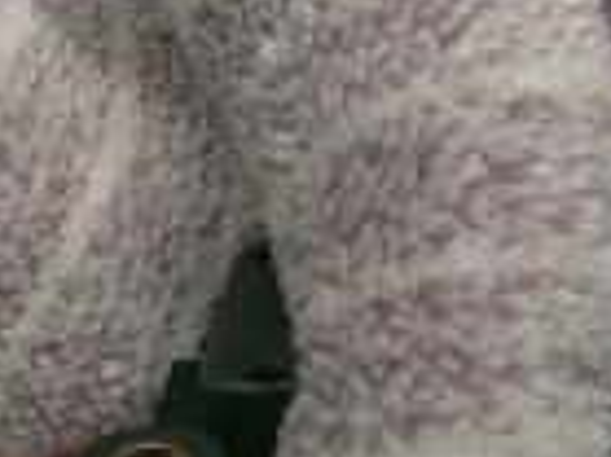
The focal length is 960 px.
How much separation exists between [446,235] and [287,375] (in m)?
0.019

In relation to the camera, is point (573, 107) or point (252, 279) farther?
point (252, 279)

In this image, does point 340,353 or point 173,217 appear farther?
point 173,217

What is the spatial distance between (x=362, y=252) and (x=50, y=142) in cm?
4.0

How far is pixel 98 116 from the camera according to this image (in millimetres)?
91

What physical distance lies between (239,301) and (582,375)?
1.32 inches

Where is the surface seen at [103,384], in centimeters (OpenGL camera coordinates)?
(-1.9, -1.5, -9.2)

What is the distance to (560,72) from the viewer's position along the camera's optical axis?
62 millimetres

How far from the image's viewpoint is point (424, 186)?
0.062 meters

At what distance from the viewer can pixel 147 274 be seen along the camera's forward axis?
0.298ft

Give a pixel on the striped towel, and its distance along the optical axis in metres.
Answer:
[432, 173], 0.062 metres

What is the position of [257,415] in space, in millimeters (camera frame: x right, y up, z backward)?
(-4, -14, -72)

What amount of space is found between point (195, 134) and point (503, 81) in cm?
3.6

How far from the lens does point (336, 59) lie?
0.219 feet

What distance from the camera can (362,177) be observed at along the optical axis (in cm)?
6.5

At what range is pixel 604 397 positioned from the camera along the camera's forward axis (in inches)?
2.39

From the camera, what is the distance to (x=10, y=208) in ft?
0.296

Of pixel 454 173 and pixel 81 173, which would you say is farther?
pixel 81 173
